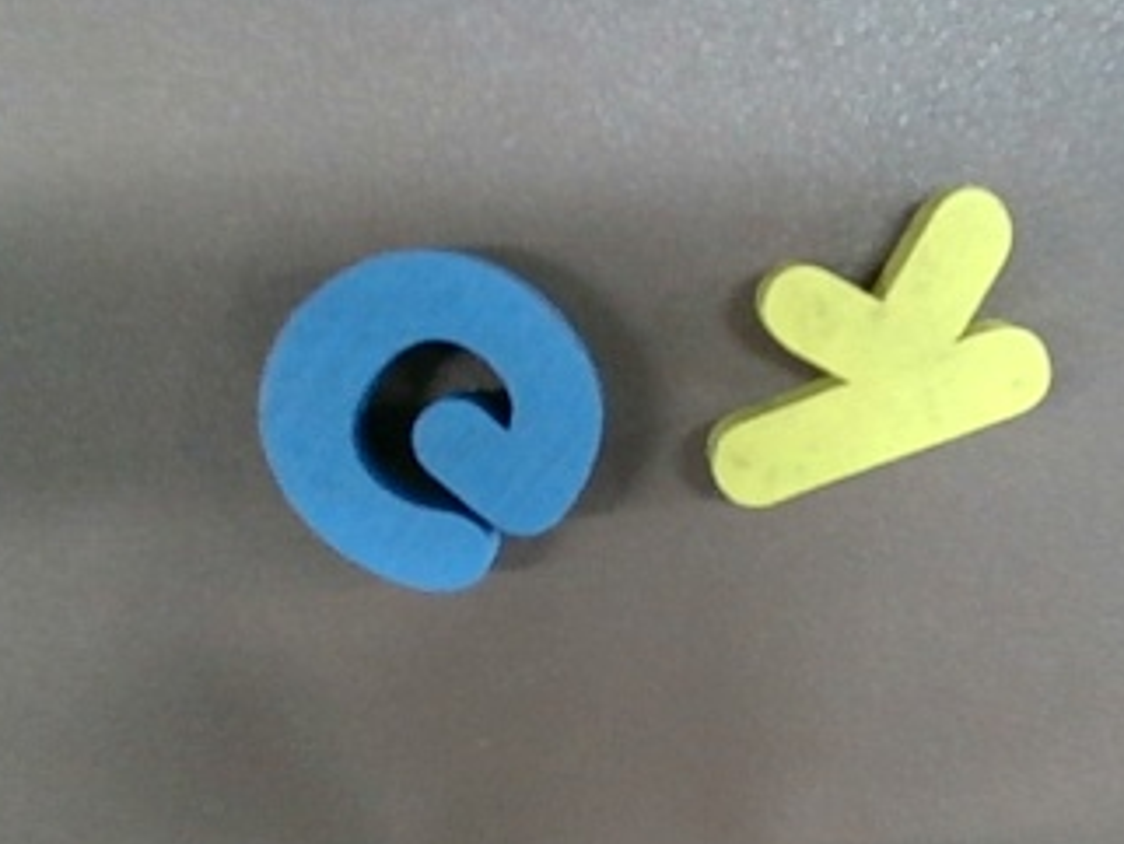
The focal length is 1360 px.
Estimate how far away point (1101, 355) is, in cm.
13.5
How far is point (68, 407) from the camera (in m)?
0.13
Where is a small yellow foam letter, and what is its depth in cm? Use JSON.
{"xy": [929, 372], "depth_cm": 12.8}
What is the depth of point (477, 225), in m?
0.13
